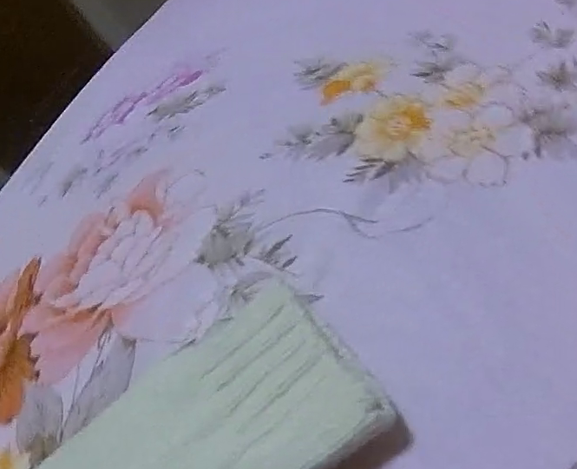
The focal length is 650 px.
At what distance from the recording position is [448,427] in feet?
0.49

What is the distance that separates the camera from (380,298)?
189mm

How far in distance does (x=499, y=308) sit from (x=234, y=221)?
12.5cm

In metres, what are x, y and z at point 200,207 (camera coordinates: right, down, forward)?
(-0.038, -0.012, 0.282)

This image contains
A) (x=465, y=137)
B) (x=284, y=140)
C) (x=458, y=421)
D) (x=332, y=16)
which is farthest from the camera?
(x=332, y=16)

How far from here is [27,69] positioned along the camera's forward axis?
2874 millimetres

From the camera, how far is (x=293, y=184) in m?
0.25

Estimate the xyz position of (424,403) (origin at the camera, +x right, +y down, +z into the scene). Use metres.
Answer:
(0.035, 0.042, 0.156)

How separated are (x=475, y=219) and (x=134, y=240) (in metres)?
0.16

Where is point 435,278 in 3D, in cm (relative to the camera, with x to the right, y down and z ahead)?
(4.2, 1.2, 18.3)

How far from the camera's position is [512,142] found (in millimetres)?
203

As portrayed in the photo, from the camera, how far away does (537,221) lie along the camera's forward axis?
0.18m

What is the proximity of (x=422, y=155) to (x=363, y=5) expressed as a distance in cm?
15.0

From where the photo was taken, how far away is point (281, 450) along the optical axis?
0.14 m

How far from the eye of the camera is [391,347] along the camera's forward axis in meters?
0.17

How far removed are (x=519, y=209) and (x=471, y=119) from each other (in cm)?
5.2

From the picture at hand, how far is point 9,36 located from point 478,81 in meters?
3.06

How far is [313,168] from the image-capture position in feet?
0.83

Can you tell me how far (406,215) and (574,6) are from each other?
0.404 ft

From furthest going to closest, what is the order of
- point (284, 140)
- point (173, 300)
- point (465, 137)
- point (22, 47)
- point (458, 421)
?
point (22, 47), point (284, 140), point (173, 300), point (465, 137), point (458, 421)

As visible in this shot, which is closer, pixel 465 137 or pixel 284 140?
pixel 465 137

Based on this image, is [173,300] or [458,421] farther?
[173,300]

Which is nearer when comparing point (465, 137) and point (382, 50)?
point (465, 137)
